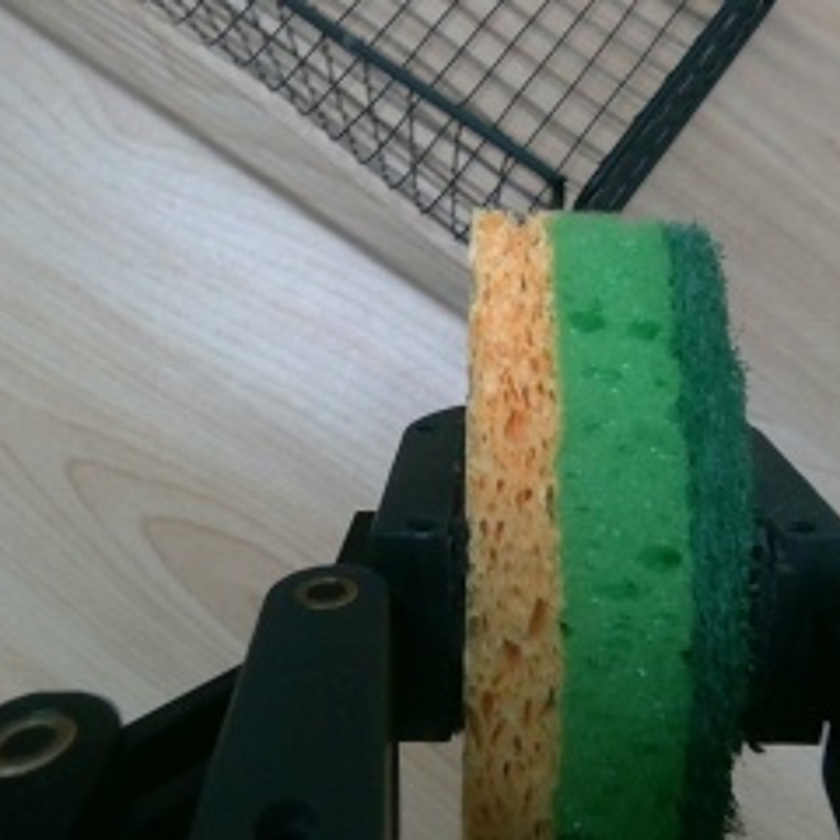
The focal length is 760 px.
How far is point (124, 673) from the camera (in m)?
0.211
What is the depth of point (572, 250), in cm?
7.9
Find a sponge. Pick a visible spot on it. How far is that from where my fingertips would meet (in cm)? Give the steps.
Where the fingertips would meet: at (570, 463), depth ≈ 11.2 cm
Sponge: at (607, 428), depth ≈ 7.2 cm
Forward = object depth - fingertip depth = 7.2 - 11.2 = -4.0 cm
Right of the fingertips ≈ 0.0 cm
Down from the fingertips ≈ -0.6 cm
Total distance = √(forward² + right² + down²) = √((-4.0)² + 0.0² + (-0.6)²) = 4.0 cm
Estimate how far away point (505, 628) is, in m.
0.071
